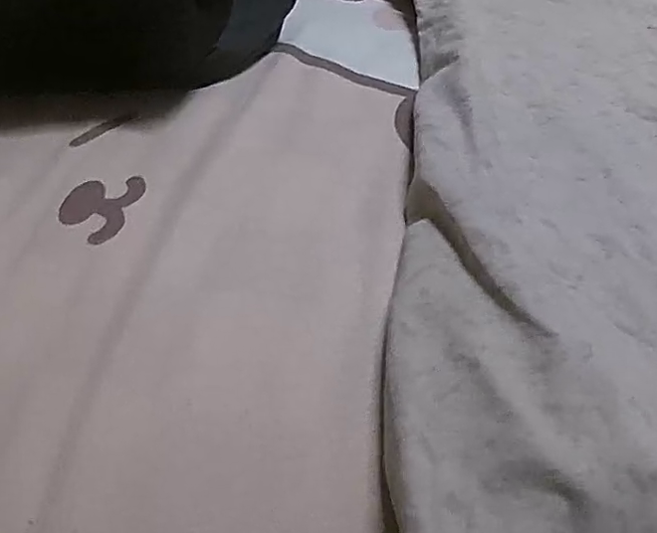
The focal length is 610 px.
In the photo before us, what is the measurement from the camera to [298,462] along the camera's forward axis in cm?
13.4

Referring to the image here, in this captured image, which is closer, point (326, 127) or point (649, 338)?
point (649, 338)

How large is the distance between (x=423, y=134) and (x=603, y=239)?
0.08 meters

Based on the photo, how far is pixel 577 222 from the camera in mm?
212

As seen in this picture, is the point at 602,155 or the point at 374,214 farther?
the point at 602,155

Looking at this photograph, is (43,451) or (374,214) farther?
(374,214)

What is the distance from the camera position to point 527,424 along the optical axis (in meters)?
0.14

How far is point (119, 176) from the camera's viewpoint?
0.21 metres

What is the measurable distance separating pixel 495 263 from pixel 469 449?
0.07 m

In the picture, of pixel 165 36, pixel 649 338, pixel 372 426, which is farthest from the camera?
pixel 165 36

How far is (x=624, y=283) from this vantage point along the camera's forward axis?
0.19m

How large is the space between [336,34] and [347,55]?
0.094ft

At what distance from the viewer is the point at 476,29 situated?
0.32 meters

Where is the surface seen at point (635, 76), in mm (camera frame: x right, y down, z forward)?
(174, -127, 327)

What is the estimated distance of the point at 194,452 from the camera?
0.441ft

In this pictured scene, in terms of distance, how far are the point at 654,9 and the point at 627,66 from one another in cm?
16.7

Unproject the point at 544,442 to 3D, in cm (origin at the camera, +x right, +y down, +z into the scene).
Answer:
(5.0, 4.0, 13.0)

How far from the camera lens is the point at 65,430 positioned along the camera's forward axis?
0.14m

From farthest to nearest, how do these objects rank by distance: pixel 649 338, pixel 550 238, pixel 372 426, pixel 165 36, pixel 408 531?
pixel 165 36, pixel 550 238, pixel 649 338, pixel 372 426, pixel 408 531

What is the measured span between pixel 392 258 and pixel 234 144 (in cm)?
8.3

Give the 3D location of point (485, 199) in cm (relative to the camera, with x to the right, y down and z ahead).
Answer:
(5.3, -2.4, 20.6)

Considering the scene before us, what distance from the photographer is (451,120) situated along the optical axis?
245mm

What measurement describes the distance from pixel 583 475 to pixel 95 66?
0.812ft
